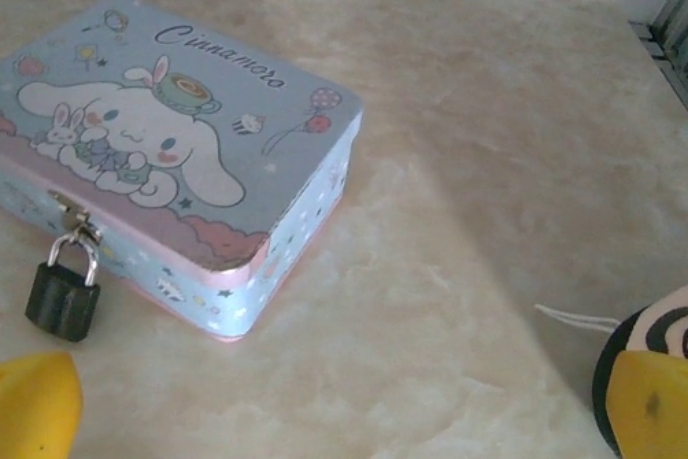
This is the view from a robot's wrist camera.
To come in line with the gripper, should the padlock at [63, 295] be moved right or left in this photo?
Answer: Right.
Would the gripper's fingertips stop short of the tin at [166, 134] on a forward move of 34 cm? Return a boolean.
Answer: False
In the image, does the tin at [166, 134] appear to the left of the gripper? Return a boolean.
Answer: True
